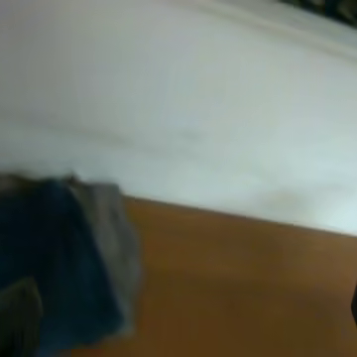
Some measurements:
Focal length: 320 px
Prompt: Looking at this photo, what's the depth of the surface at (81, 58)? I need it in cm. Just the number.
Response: 45.2

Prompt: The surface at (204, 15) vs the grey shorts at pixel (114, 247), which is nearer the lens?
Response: surface at (204, 15)

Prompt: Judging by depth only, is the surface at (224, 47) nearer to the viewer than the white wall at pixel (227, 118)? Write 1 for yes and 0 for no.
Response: 1

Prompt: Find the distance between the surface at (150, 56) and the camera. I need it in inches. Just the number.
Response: 17.7

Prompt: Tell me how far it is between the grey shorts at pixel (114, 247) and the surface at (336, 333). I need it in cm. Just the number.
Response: 40.8

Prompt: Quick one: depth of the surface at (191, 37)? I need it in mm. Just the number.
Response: 429

